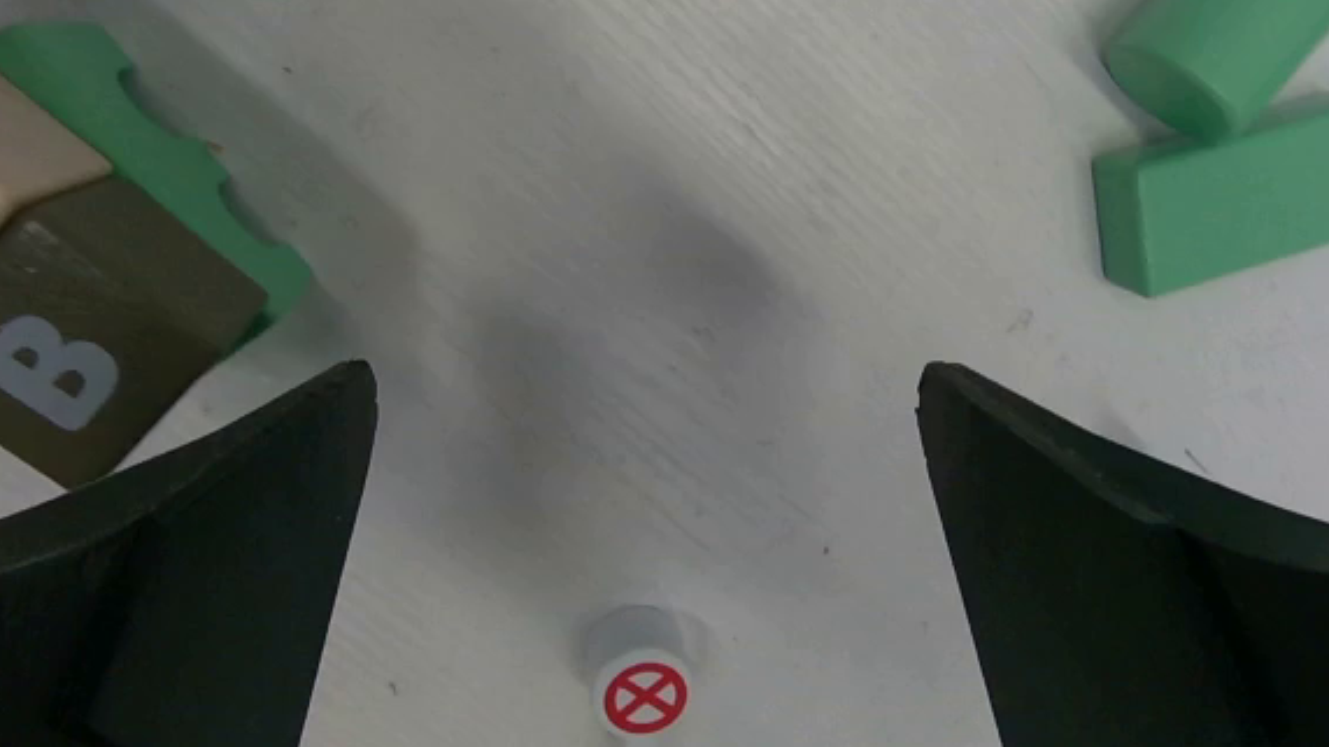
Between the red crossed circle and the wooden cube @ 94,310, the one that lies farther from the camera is the red crossed circle.
